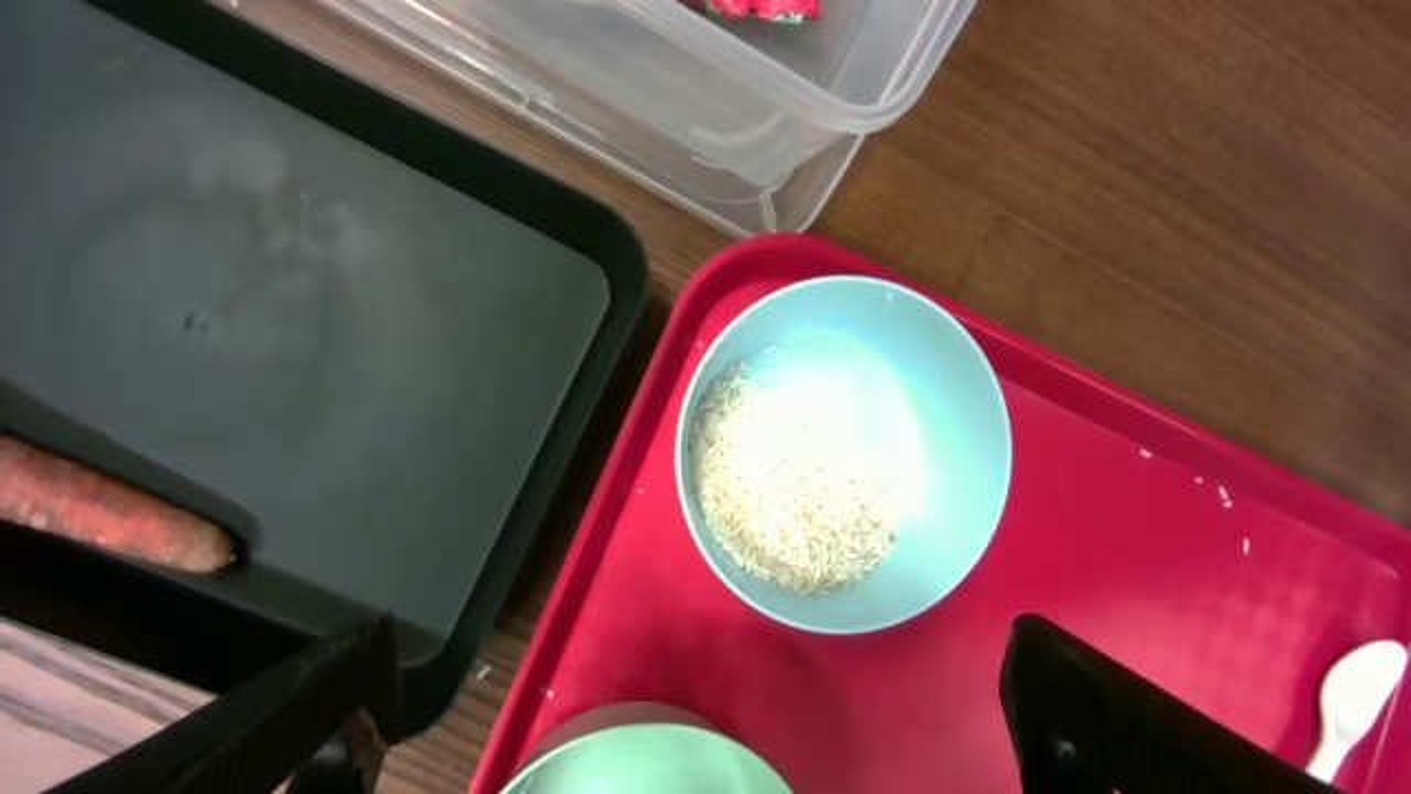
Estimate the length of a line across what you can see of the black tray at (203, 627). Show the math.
Physical size ≈ 18.6 cm
Opposite edges: (91, 646), (360, 85)
Size in pixels = sqrt((360 - 91)^2 + (646 - 85)^2) = 622 px
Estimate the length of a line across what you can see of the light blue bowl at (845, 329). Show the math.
Physical size ≈ 12.4 cm
Opposite edges: (843, 276), (843, 631)
Size in pixels = 631 - 276 = 355 px
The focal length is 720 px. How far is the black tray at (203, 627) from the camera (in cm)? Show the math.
Distance = focal length * physical size / size in pixels = 720 * 18.6 / 622 = 21.5 cm
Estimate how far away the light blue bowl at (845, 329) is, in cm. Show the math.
Distance = focal length * physical size / size in pixels = 720 * 12.4 / 355 = 25.1 cm
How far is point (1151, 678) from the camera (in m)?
0.314
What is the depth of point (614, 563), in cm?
27.0
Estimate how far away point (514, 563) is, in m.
0.240
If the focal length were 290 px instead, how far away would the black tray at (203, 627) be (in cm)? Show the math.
Distance = focal length * physical size / size in pixels = 290 * 18.6 / 622 = 8.7 cm
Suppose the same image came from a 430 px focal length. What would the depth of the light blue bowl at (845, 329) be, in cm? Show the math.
Distance = focal length * physical size / size in pixels = 430 * 12.4 / 355 = 15.0 cm
